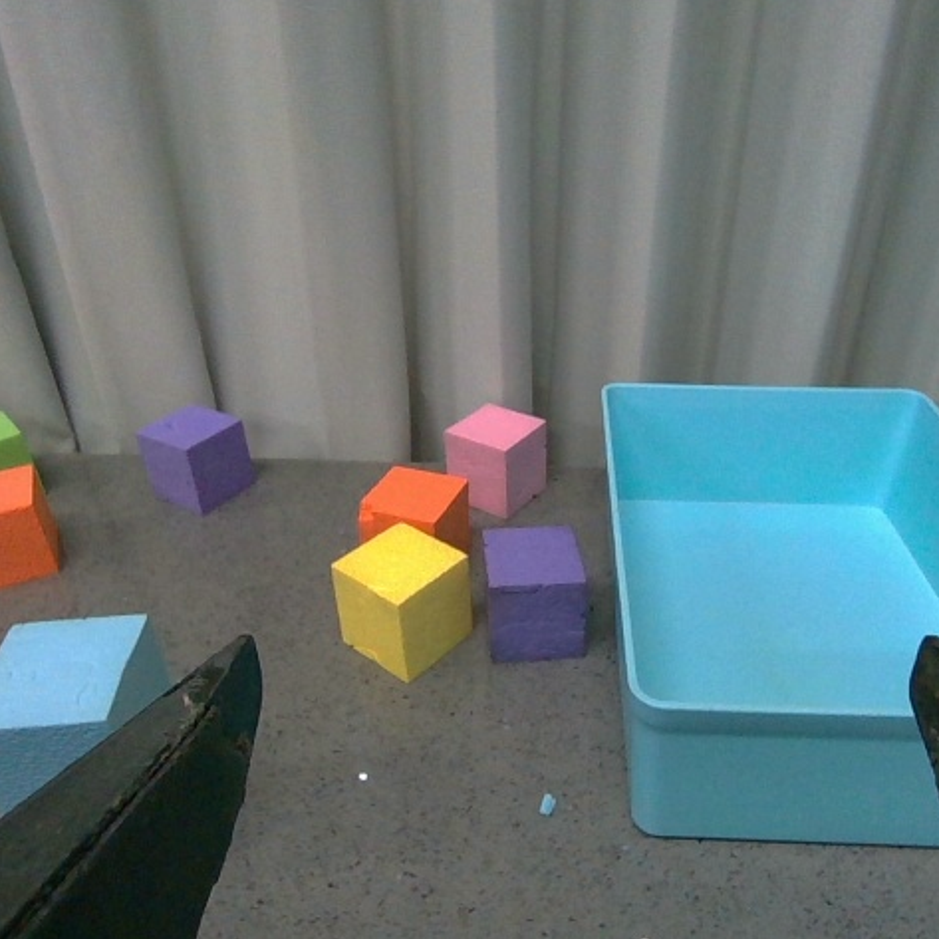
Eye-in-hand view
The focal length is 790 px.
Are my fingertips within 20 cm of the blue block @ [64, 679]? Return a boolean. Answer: false
